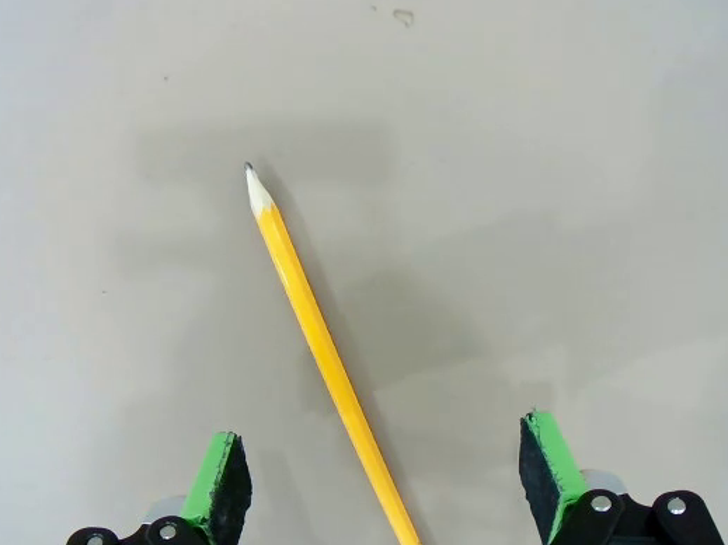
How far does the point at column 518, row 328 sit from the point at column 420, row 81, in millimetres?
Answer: 85 mm
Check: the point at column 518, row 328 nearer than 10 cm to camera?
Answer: No
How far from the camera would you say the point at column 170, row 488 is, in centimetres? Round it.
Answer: 18 cm
